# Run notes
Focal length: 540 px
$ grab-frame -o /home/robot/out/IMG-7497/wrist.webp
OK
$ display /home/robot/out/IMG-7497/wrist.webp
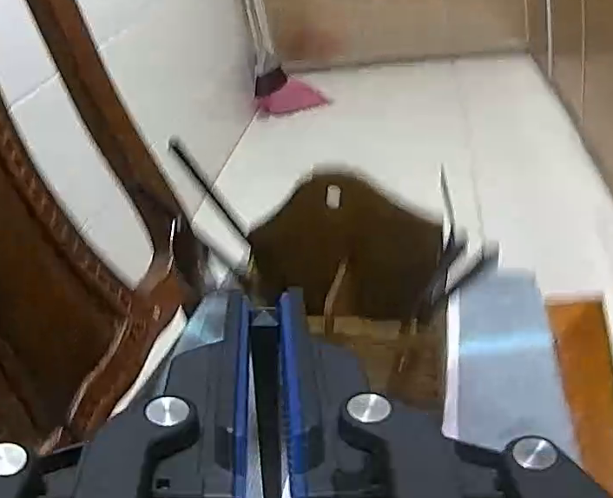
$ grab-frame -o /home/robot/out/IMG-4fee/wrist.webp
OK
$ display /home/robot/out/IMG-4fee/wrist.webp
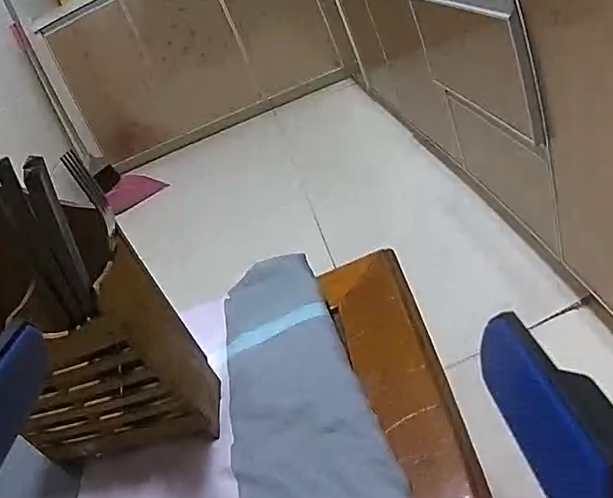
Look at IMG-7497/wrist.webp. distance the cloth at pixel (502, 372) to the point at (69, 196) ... 86 centimeters
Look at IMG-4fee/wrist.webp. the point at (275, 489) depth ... 29 centimeters
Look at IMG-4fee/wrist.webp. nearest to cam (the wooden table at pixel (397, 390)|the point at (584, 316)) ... the wooden table at pixel (397, 390)
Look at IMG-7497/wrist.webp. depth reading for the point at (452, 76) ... 201 centimeters
